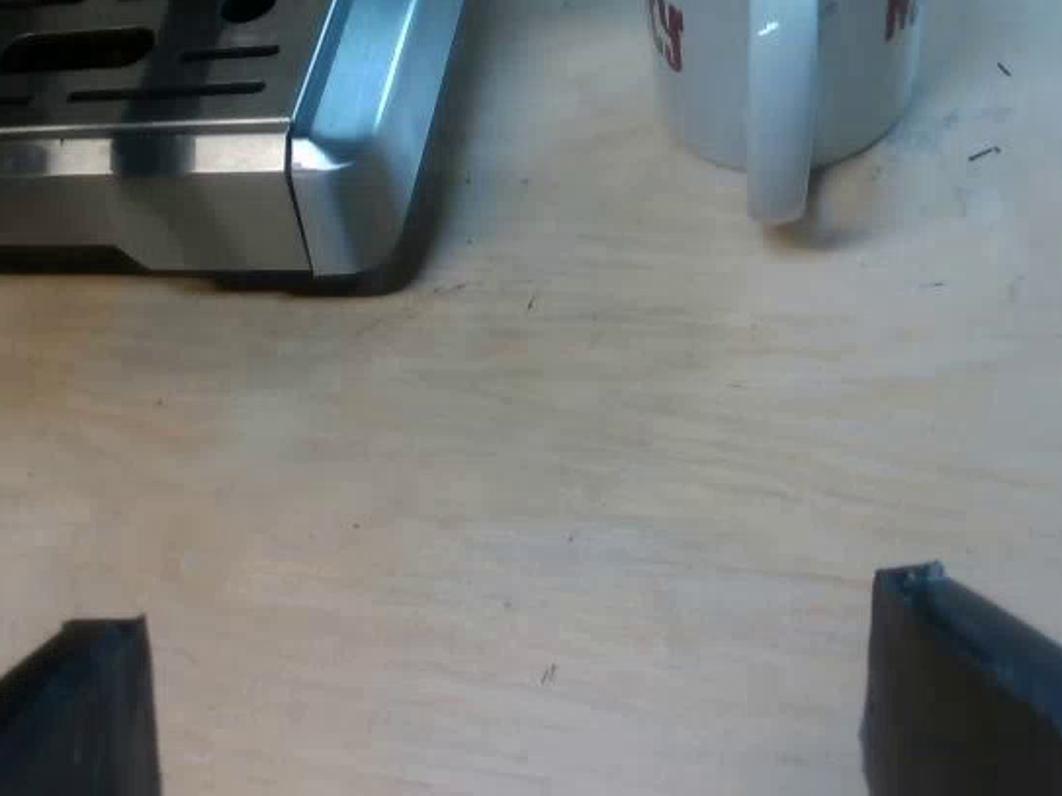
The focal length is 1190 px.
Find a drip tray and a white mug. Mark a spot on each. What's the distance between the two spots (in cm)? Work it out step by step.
Drip tray: at (188, 100), depth ≈ 35.9 cm
White mug: at (785, 26), depth ≈ 29.3 cm
Gap across the image ≈ 16.2 cm
Depth gap = 35.9 − 29.3 = 6.6 cm
Straight-line distance = √(gap across the image² + depth gap²) = √(16.2² + 6.6²) = 17.5 cm
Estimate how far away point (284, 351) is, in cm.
37.3
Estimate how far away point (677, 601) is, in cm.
30.0
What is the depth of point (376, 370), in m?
0.361
